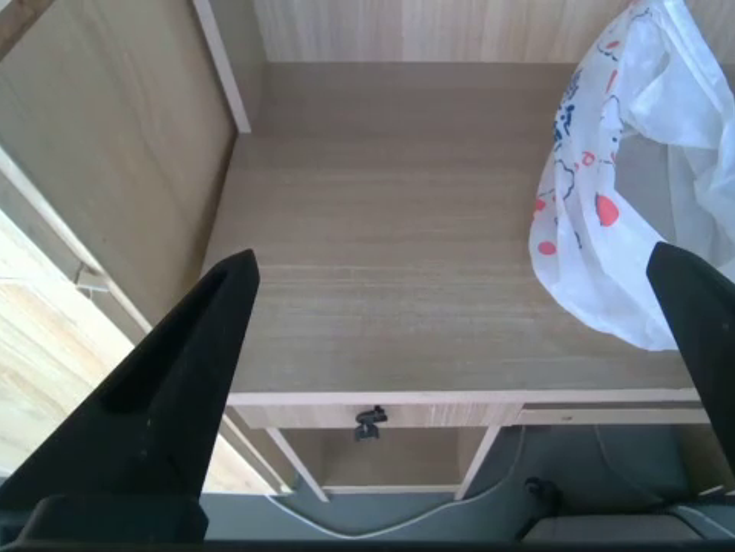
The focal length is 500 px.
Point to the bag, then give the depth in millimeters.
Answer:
(634,183), 539 millimeters

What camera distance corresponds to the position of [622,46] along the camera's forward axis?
1.475ft

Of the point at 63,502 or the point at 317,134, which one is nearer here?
the point at 63,502

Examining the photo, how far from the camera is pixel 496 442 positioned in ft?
3.50

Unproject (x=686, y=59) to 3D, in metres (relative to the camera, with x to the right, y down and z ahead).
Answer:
(0.323, -0.220, 0.508)

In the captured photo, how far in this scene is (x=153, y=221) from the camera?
44.9 cm

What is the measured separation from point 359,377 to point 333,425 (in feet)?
0.33

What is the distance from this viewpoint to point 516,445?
41.40 inches

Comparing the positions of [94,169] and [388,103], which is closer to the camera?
[94,169]

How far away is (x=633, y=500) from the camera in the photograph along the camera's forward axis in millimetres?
978

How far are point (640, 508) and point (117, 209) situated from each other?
1047 millimetres

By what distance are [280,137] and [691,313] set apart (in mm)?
551

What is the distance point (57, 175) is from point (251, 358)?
0.20 metres

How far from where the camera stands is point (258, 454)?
78.4 centimetres

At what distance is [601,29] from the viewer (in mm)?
626

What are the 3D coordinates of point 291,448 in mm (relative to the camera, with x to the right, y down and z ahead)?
(-100, 226, 677)

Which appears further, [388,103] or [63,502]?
[388,103]

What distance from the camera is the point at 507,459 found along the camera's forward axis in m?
1.04
